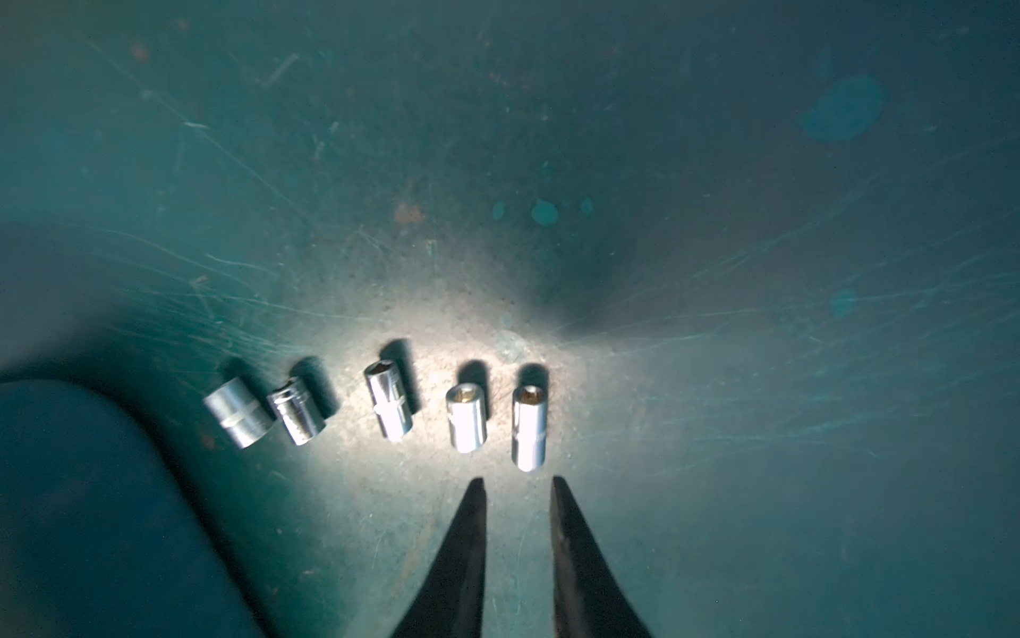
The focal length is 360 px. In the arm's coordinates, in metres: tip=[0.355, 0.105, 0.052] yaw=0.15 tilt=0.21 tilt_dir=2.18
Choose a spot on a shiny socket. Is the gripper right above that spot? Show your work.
Shiny socket: pixel (388, 391)
Spot straight below the gripper: (518, 437)
Gap right in the image ≈ -0.046 m
Gap up in the image ≈ 0.015 m
Image right, in the arm's axes = (cos(yaw), sin(yaw)) = (cos(0.15), sin(0.15)) = (0.989, 0.149)
Image up, in the arm's axes = (-sin(yaw), cos(yaw)) = (-0.149, 0.989)
Move = gap right · image right + gap up · image up = -0.046 · (0.989, 0.149) + 0.015 · (-0.149, 0.989) = (-0.048, 0.008) m
Target = tip + move = (0.355, 0.105) + (-0.048, 0.008) = (0.307, 0.113) m
Length of the move = √((-0.048)² + 0.008²) = 0.049 m
Lined up (within 0.02 m)? 0.049 ≥ 0.02, so no
